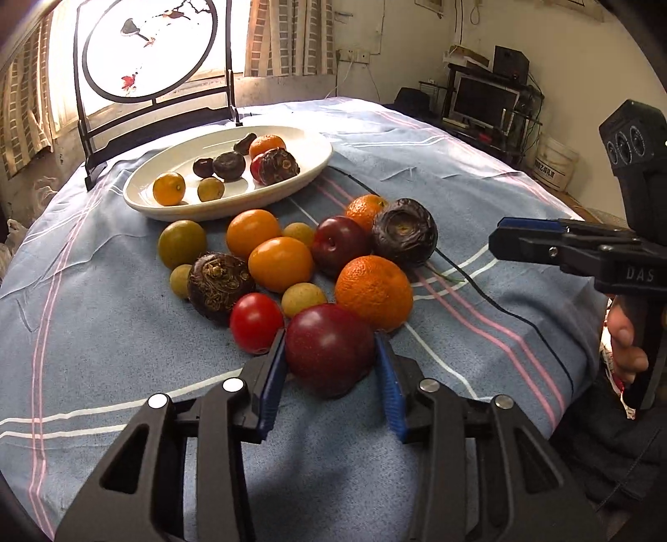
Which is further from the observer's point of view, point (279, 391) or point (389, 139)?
point (389, 139)

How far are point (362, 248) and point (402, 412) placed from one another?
0.340 ft

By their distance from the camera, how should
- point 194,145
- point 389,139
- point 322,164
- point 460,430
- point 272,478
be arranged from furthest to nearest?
point 389,139
point 194,145
point 322,164
point 272,478
point 460,430

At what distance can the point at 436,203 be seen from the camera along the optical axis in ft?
0.822

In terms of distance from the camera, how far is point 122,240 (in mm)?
182

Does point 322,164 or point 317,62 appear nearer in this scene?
point 322,164

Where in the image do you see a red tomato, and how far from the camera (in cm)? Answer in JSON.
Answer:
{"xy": [255, 321], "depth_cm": 11.5}

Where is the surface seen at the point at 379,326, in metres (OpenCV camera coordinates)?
(0.024, 0.026, 0.126)

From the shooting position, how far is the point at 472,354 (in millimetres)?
122

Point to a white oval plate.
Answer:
[175,207]

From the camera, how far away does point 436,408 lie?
6.4 centimetres

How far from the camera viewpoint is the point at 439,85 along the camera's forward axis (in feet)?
4.064

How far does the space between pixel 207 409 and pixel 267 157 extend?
0.222 meters

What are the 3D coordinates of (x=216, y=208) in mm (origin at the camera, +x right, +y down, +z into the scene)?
(-89, -51, 181)

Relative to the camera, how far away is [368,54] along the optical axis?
1.036 m

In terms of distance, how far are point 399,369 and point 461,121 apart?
1.755 meters

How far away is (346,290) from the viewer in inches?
5.09

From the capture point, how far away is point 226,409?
0.063 m

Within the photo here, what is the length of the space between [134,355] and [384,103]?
162.9cm

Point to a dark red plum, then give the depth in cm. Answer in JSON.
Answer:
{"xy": [329, 348], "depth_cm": 9.6}
